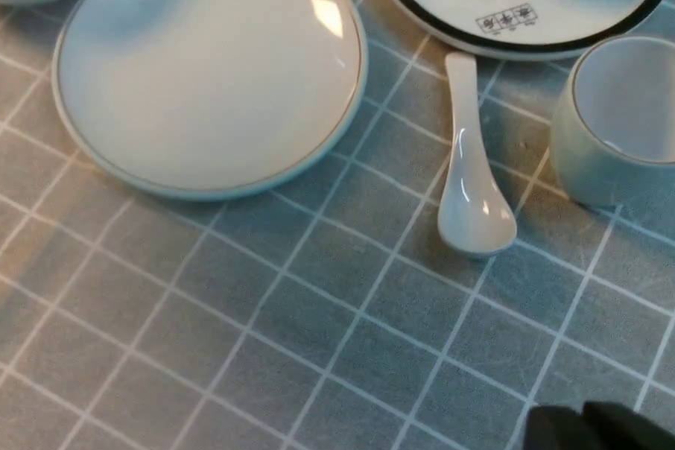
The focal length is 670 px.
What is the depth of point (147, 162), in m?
0.376
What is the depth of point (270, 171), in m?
0.370
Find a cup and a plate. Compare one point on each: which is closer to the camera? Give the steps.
Cup: at (640, 117), depth ~ 33.2 cm
Plate: at (209, 86), depth ~ 39.9 cm
Compare the depths: 33.2 < 39.9
Closer: cup
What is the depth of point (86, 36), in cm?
40.5
